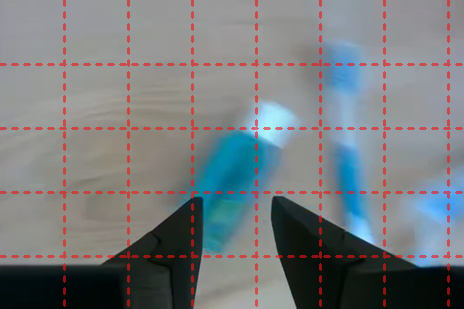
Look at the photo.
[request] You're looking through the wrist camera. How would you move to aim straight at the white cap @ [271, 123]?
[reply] 28 mm right, then 16 mm up
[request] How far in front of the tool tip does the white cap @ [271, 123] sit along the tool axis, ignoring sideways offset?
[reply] 72 mm
